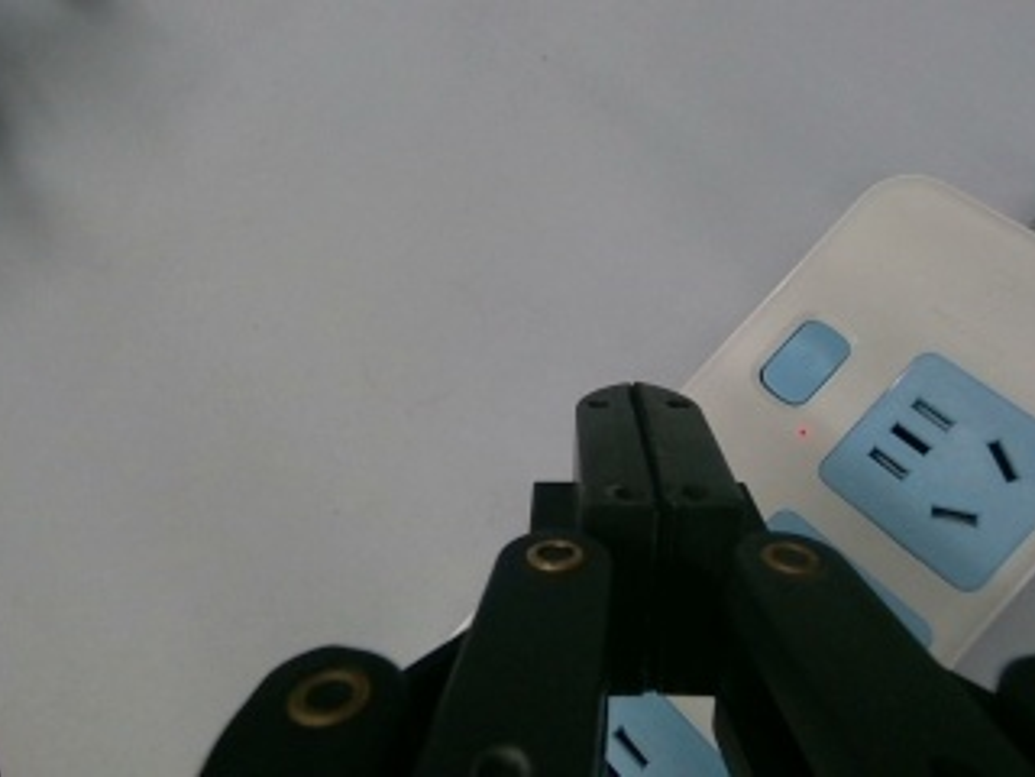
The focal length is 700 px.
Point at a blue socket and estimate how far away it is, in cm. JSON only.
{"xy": [952, 464], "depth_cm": 12.8}
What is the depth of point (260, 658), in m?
0.186
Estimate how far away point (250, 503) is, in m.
0.202
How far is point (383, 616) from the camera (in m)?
0.180
